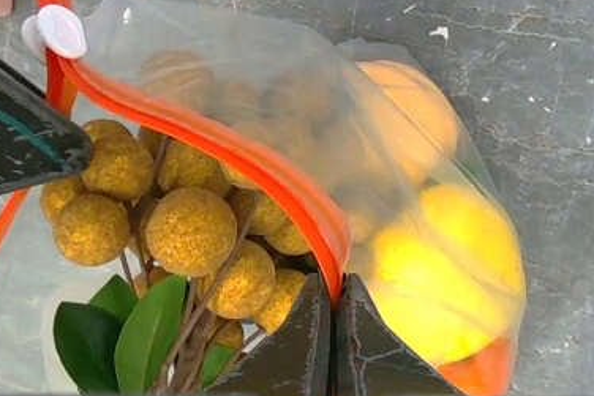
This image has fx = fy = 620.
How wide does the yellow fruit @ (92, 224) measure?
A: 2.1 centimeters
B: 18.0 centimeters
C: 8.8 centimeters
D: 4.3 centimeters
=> A
